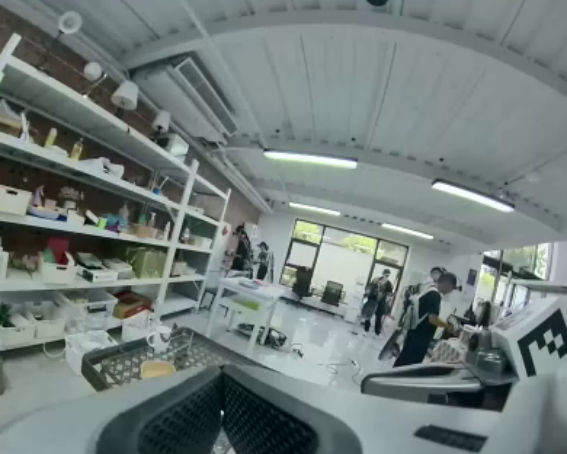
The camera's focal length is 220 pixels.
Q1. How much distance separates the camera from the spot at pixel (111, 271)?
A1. 1.38 m

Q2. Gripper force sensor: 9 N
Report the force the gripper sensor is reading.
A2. The gripper force sensor reads 9 N.

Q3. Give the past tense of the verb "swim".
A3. Swam

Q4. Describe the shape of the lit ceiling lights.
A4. The lit ceiling lights are long, narrow and straight, like thin bars.

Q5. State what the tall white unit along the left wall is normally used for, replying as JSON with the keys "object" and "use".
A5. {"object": "shelving unit", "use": "storing and organising items"}

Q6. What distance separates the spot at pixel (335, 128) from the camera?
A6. 2.86 m

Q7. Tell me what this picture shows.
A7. A wide-angle view of a bright white room with stocked shelves on the left, a few people standing and working, and large windows at the back.

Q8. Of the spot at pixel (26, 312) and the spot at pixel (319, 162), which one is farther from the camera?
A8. the spot at pixel (319, 162)

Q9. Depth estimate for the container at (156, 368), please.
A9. 0.57 m

